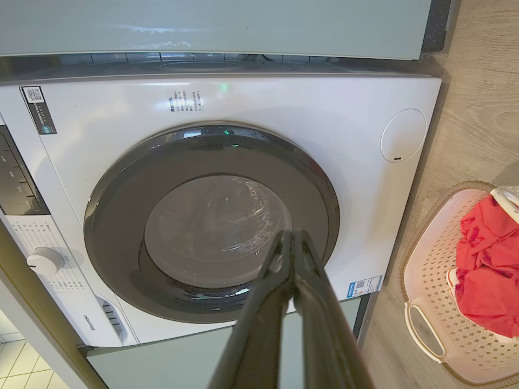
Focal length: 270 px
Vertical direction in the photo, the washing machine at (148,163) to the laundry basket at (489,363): down.
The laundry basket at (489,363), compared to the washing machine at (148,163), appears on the right side in the image.
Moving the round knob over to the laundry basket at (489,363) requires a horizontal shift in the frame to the right.
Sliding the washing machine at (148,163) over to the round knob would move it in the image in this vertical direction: down.
